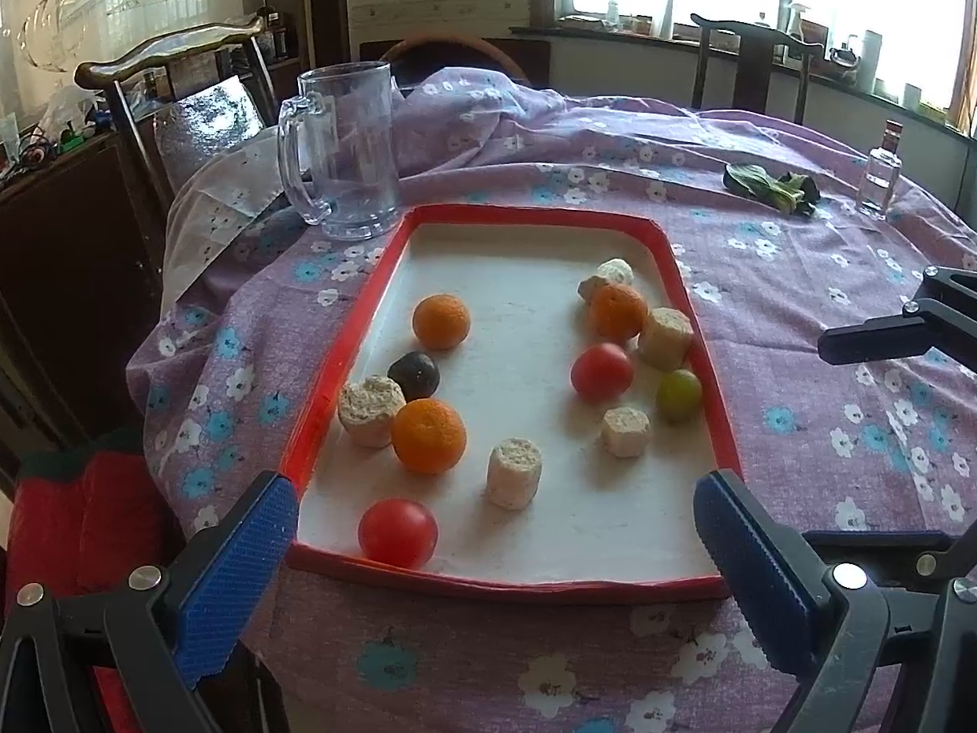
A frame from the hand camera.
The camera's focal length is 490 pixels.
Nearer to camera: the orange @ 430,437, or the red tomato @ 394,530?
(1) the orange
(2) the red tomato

(2) the red tomato

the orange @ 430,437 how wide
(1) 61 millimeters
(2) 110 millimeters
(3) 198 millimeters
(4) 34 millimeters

(4) 34 millimeters

